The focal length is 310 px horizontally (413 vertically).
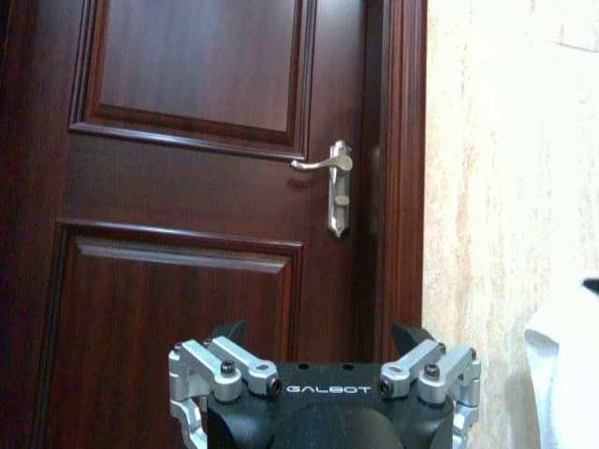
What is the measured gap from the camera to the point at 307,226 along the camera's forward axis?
1.987ft

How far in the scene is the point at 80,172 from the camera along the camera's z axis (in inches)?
21.74

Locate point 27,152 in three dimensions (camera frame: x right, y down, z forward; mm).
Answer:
(-488, -102, 542)

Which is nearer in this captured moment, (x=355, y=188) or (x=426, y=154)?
(x=426, y=154)

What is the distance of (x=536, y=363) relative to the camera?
47.7 centimetres

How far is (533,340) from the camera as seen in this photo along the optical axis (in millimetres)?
482

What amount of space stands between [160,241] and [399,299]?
43.2 cm

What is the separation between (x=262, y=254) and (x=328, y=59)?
337 mm

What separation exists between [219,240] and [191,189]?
0.090 metres

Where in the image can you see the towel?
(565, 375)

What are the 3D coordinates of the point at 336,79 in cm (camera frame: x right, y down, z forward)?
(7.2, -23.6, 64.2)

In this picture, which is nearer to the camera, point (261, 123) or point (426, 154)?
point (426, 154)

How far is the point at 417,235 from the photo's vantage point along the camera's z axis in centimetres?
51.6

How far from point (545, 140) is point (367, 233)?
367mm

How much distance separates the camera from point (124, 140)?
1.862 ft

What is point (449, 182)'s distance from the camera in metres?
0.548

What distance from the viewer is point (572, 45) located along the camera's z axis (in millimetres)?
605
